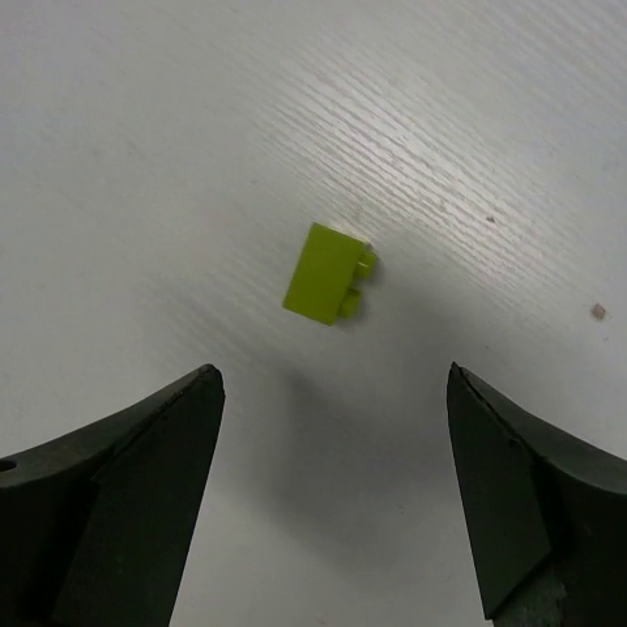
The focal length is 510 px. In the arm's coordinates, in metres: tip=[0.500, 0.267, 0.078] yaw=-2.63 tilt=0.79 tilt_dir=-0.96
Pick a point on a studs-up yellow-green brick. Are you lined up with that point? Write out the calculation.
Studs-up yellow-green brick: pixel (336, 260)
Going straight down, the gripper lands at: (355, 345)
Gap right in the image ~ -0.004 m
Gap up in the image ~ 0.034 m
Image right, in the arm's axes = (cos(yaw), sin(yaw)) = (cos(-2.63), sin(-2.63)) = (-0.872, -0.490)
Image up, in the arm's axes = (-sin(yaw), cos(yaw)) = (0.490, -0.872)
Move = gap right * image right + gap up * image up = -0.004 * (-0.872, -0.490) + 0.034 * (0.490, -0.872) = (0.020, -0.028) m
Target = tip + move = (0.500, 0.267) + (0.020, -0.028) = (0.520, 0.239) m
Length of the move = sqrt(0.020**2 + (-0.028)**2) = 0.034 m
Lined up (within 0.02 m)? 0.034 >= 0.02, so no
